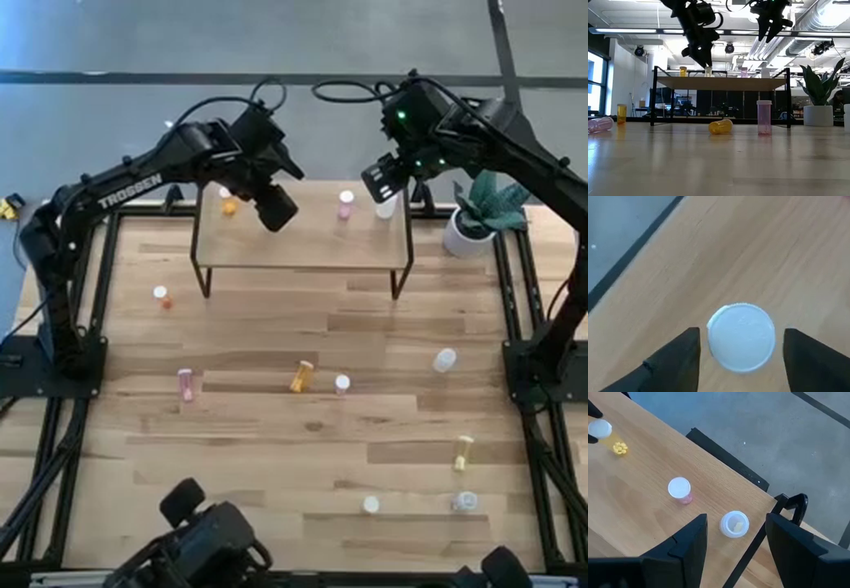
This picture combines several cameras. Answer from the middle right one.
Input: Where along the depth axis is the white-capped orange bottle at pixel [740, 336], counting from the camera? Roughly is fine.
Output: approx. 11 cm
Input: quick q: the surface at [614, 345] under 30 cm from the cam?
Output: yes
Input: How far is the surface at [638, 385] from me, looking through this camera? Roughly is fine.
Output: approx. 6 cm
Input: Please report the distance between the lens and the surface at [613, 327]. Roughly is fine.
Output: approx. 17 cm
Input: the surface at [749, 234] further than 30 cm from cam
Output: no
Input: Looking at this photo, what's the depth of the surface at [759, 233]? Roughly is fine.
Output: approx. 17 cm
